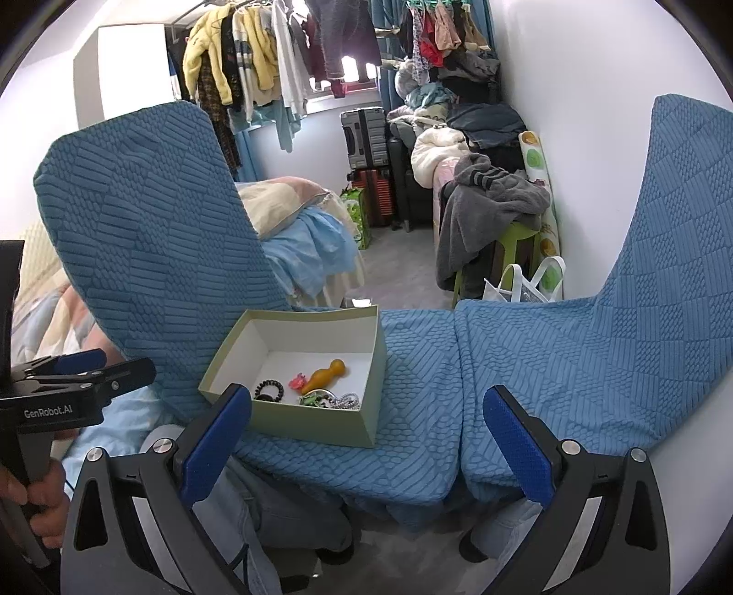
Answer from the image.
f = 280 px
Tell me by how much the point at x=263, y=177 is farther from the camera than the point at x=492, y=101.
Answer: approximately 120.2 cm
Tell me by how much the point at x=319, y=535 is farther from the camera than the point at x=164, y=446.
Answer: approximately 36.2 cm
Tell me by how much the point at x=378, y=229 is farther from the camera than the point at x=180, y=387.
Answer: approximately 156.8 cm
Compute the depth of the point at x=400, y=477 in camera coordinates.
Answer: approximately 30.7 cm
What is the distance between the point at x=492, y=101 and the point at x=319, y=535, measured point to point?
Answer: approximately 191.3 cm
